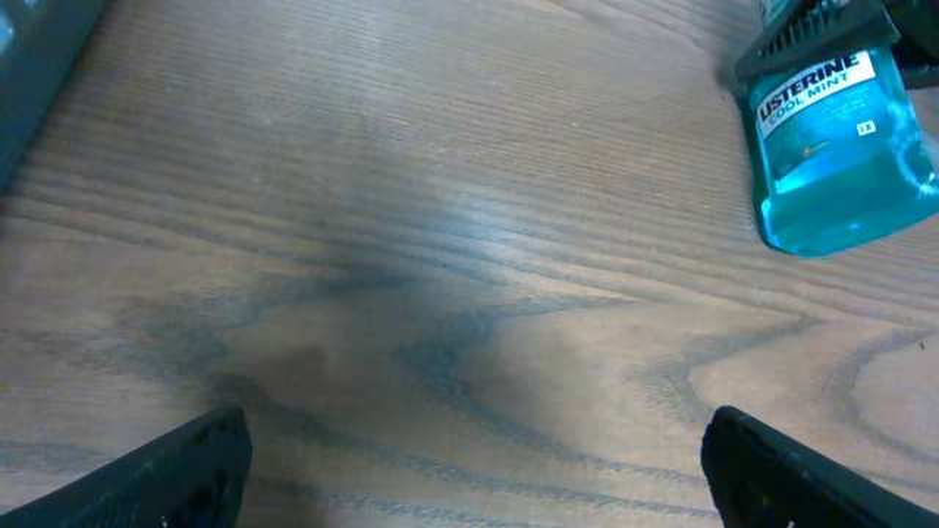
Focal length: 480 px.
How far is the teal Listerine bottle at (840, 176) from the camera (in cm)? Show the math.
Physical span ≈ 9.3 cm
Endpoints: (809, 68), (860, 242)
Apparent span = √((860 − 809)² + (242 − 68)²) = 181 px
Distance from the camera = focal length × physical span / apparent span = 480 × 9.3 / 181 = 24.7 cm
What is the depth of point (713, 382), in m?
0.220
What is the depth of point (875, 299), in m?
0.271
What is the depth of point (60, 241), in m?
0.164
